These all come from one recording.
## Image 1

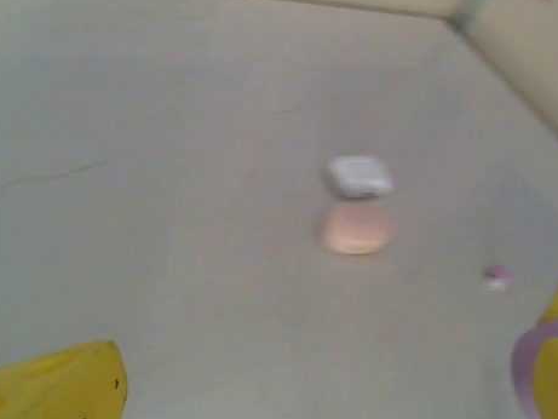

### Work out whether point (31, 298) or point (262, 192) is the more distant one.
Point (262, 192).

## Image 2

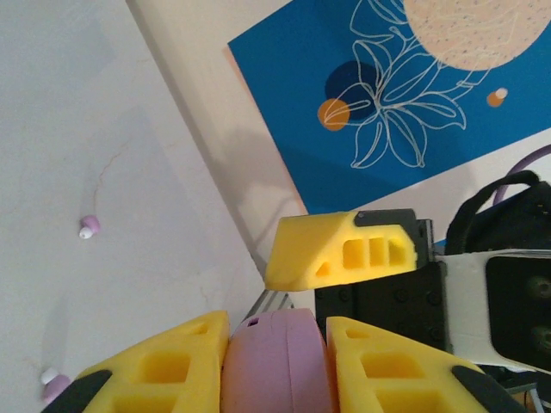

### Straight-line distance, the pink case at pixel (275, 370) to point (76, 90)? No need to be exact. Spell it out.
Four hundred eighty-nine millimetres.

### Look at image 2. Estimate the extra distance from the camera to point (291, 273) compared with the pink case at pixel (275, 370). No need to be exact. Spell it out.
Forty-four millimetres.

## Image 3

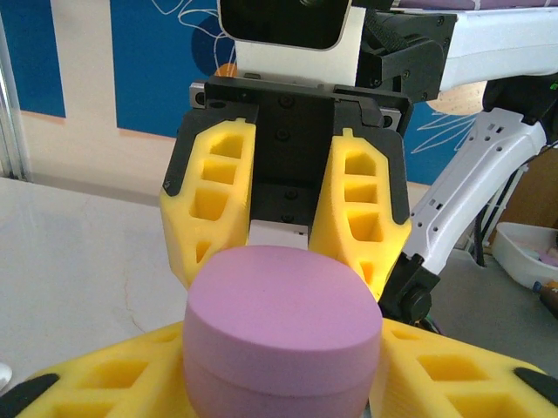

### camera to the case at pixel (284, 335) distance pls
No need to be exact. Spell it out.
Sixty millimetres.

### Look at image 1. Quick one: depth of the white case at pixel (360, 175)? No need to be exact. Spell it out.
Four hundred forty-two millimetres.

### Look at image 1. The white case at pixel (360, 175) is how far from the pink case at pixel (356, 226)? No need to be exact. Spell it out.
Seventy millimetres.

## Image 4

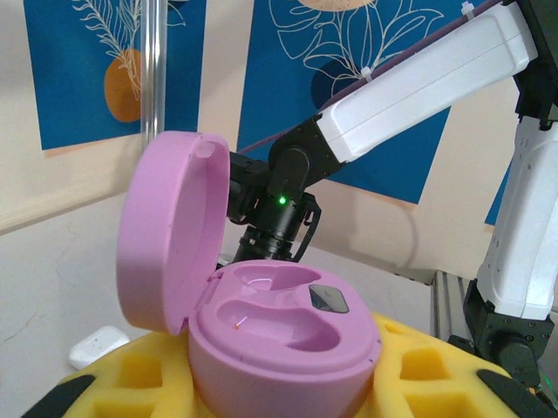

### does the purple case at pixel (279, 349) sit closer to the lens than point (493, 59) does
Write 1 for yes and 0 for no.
1

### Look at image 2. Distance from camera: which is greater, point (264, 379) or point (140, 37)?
Point (140, 37).

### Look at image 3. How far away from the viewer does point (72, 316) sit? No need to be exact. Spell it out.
Four hundred thirty-five millimetres.

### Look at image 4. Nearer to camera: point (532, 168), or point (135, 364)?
Point (135, 364).

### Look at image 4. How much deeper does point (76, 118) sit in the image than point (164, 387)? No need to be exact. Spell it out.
Six hundred seventeen millimetres.

